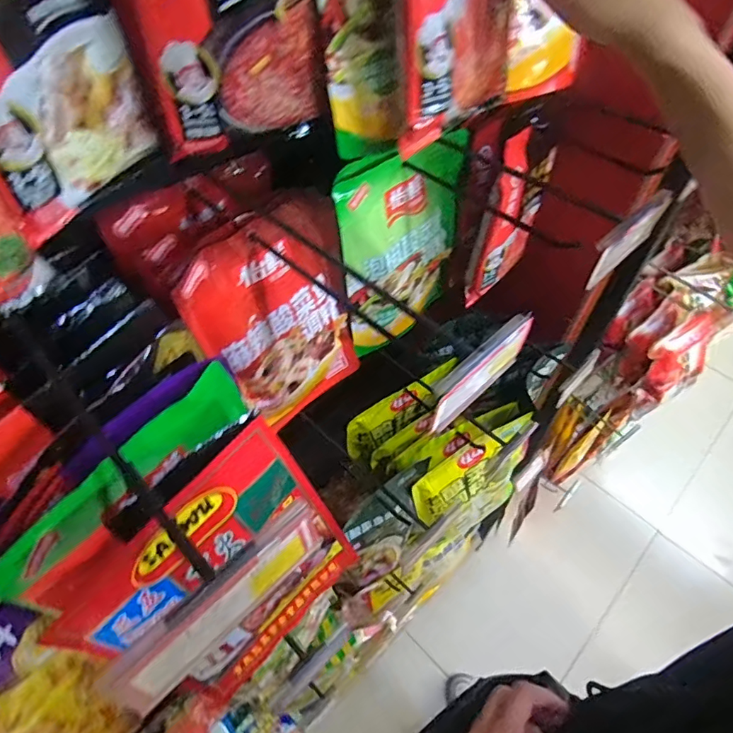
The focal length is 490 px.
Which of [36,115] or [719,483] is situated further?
[719,483]

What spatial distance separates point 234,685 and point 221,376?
26.1 cm

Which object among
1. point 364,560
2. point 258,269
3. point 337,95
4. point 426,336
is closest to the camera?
point 337,95

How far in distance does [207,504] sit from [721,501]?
1.679m

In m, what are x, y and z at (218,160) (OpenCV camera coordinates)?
(-0.146, -0.204, 0.484)

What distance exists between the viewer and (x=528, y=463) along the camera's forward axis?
94.8 centimetres

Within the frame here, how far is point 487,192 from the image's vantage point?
1.912ft

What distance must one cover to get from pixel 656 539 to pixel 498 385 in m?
1.091

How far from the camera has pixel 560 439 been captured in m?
1.050

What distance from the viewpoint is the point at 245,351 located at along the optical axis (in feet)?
1.563

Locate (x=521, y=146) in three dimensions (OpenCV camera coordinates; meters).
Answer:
(0.170, -0.242, 0.537)

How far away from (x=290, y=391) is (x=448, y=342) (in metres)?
0.376

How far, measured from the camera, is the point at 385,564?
759 mm

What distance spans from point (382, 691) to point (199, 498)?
1.299m

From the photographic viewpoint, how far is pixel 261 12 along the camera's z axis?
1.147 ft

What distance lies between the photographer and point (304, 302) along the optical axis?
1.655 feet

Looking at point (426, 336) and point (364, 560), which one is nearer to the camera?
point (364, 560)

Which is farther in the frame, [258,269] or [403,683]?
[403,683]

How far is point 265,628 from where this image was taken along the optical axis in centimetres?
41.1

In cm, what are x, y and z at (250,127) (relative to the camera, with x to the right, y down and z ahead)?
(-9.5, -19.6, 40.0)

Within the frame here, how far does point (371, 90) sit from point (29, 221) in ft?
0.916

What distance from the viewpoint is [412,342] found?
2.765 feet

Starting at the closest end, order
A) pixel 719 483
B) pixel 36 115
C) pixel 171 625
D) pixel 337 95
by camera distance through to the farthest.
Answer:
pixel 171 625 < pixel 36 115 < pixel 337 95 < pixel 719 483
